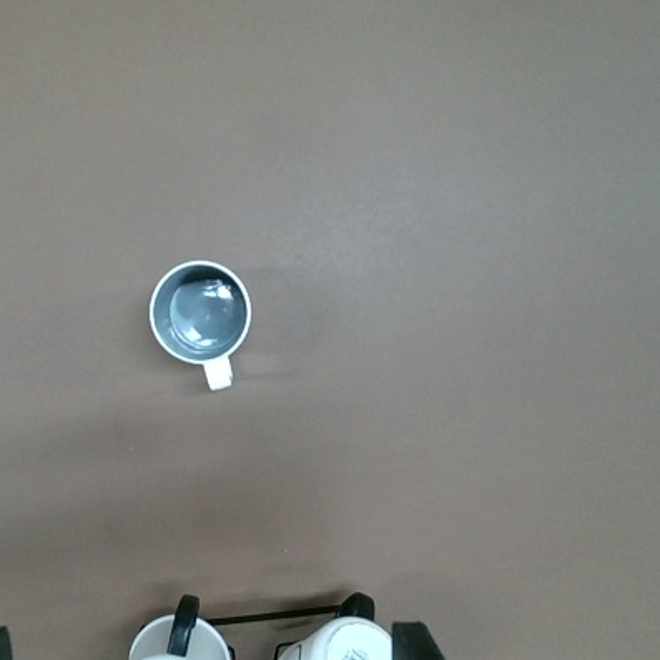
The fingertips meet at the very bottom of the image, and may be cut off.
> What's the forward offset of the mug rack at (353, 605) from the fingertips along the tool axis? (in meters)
0.395 m
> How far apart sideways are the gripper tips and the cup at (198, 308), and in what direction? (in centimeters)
2.7 cm left
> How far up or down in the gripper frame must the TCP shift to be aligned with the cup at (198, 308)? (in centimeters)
9.5 cm up
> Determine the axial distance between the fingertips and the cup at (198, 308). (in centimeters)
43.6 cm
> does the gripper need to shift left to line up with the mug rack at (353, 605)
no
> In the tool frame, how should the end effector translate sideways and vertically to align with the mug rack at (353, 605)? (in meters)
0.111 m right / 0.171 m down
